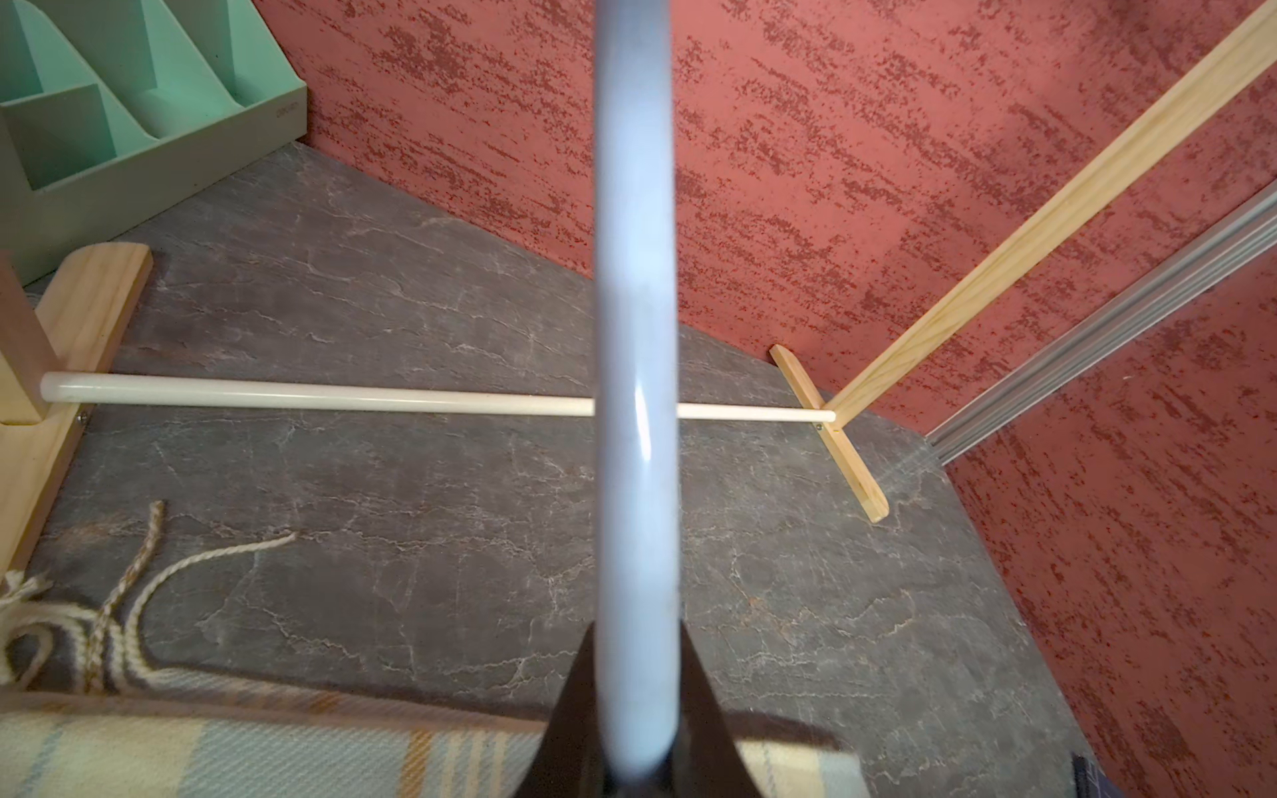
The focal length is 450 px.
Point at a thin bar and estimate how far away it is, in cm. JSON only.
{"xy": [636, 294], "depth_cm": 5.6}
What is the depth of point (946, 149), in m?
0.425
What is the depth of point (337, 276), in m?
0.340
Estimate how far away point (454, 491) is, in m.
0.278
